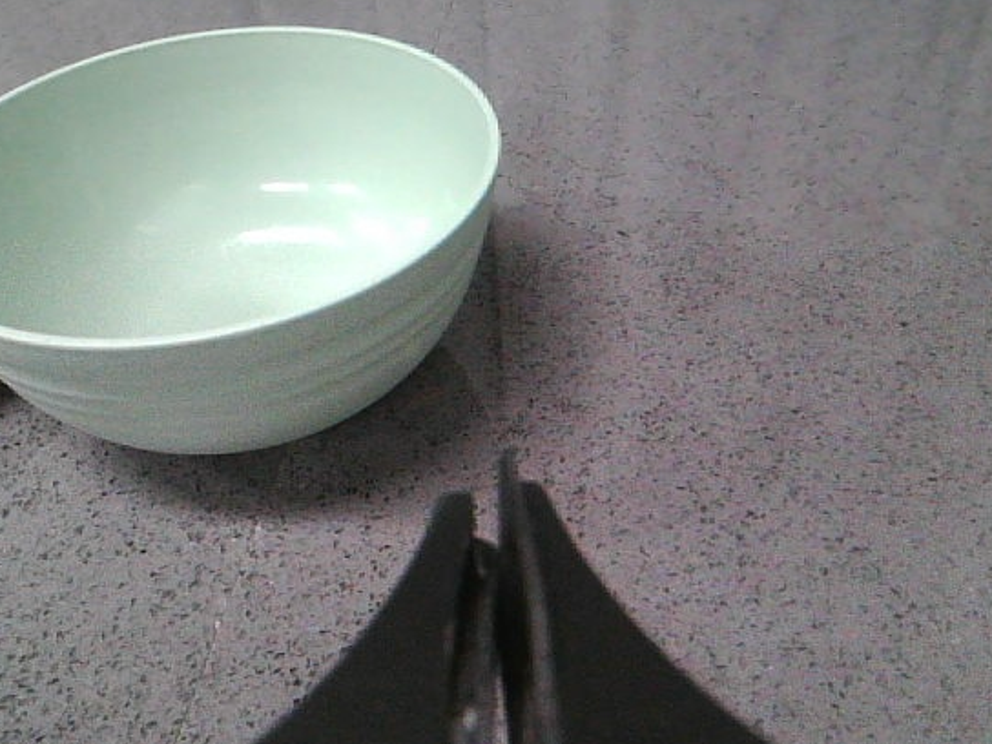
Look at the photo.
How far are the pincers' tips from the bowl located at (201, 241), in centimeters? Looks like 30.7 cm.
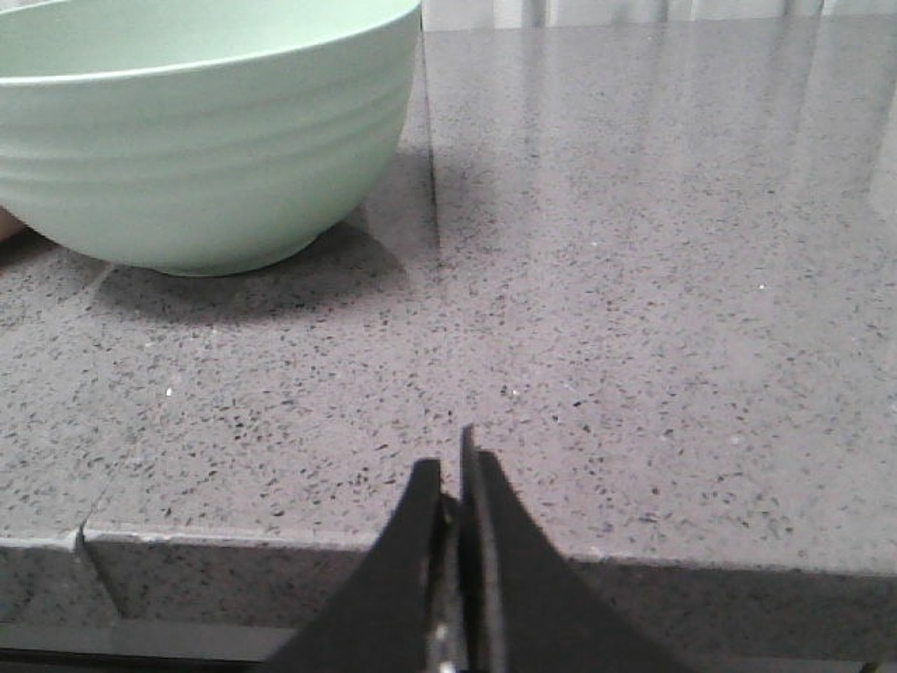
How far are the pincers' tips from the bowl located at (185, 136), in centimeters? Looks like 15.4 cm.
